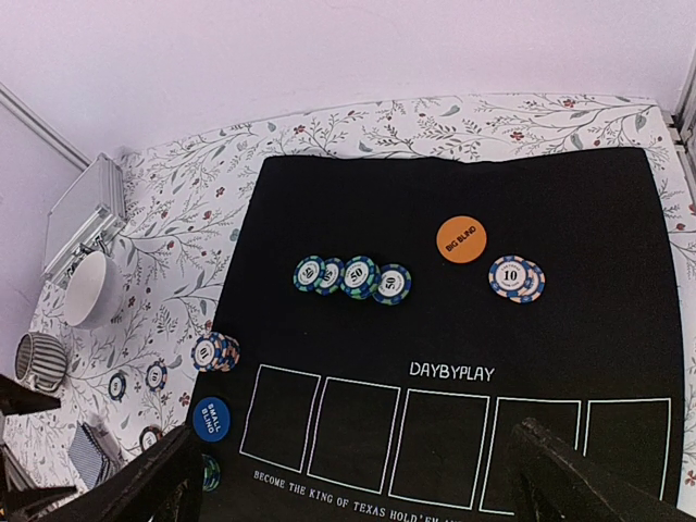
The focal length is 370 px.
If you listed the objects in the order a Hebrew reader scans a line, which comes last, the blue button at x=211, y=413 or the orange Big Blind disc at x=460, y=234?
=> the blue button
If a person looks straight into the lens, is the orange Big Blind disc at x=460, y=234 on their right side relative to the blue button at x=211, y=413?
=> no
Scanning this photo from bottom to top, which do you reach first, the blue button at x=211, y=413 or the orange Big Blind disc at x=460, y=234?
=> the blue button
